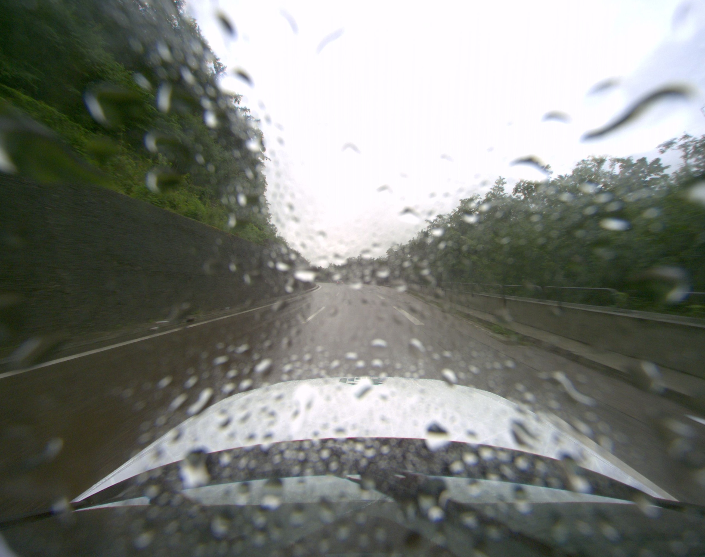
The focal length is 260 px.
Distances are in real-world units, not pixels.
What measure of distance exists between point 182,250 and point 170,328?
5596mm

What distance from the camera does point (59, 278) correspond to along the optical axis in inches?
276

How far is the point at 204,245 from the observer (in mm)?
14788

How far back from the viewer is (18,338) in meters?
5.90

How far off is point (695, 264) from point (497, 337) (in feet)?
19.8

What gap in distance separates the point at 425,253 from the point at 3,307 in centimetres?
5916

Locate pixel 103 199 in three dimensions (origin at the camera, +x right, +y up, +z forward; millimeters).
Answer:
(-8860, 2675, 9207)

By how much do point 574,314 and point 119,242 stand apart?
13677 mm

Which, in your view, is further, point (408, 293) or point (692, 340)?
point (408, 293)

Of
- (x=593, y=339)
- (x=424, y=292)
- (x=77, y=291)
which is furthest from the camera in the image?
(x=424, y=292)

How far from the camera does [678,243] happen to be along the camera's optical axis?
8097mm

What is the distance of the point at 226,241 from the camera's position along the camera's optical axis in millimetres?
17678

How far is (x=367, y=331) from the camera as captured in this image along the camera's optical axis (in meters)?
7.43

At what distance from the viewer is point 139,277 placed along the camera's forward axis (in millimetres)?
9784

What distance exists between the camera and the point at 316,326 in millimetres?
8368

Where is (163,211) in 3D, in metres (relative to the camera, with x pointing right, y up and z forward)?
(-8.84, 2.94, 11.99)

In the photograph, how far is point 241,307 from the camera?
15.3 metres

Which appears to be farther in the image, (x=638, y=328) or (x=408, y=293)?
(x=408, y=293)

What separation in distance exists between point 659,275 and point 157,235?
18801mm

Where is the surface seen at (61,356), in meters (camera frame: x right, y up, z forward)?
(-6.00, -1.59, 5.34)

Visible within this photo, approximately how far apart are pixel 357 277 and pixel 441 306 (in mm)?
60505

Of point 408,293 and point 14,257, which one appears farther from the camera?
point 408,293

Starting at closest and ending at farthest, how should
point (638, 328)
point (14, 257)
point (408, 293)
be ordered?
point (638, 328)
point (14, 257)
point (408, 293)
